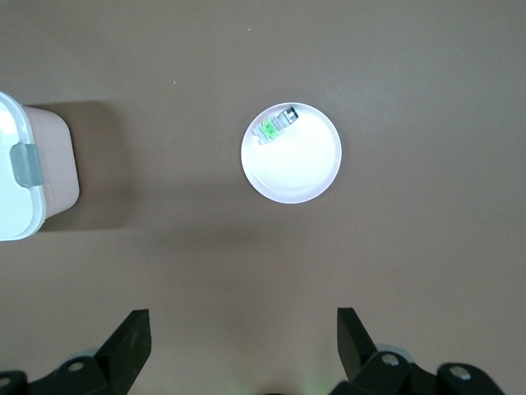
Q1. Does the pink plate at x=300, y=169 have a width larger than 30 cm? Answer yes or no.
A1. No

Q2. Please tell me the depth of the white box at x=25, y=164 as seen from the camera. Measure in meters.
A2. Roughly 0.481 m

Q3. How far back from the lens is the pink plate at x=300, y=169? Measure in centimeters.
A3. Roughly 60.3 cm

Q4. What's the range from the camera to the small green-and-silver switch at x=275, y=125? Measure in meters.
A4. Roughly 0.568 m

